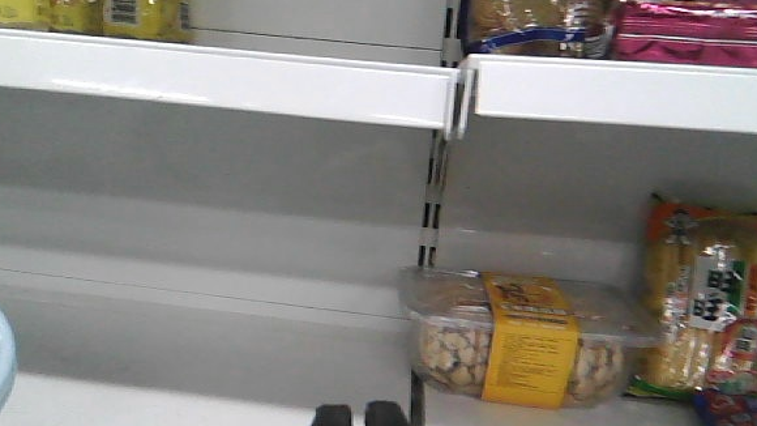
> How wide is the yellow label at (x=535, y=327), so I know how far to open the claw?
2.9in
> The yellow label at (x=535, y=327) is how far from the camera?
22.4in
